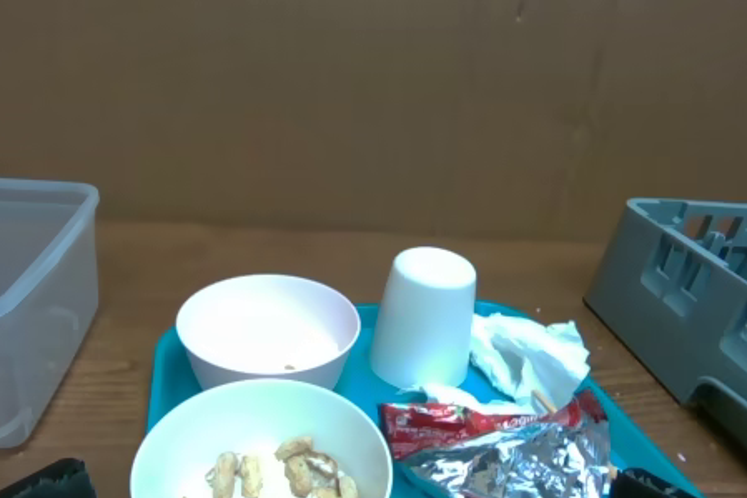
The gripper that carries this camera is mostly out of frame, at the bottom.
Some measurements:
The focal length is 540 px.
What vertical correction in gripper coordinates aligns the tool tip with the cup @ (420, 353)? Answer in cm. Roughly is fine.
12 centimeters down
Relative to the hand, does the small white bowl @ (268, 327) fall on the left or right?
left
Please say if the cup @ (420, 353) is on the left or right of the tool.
right
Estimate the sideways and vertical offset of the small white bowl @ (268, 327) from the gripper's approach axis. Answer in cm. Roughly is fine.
6 centimeters to the left / 12 centimeters down
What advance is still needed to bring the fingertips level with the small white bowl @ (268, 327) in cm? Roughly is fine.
~28 centimeters
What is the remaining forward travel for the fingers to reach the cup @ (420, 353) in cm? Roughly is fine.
~24 centimeters
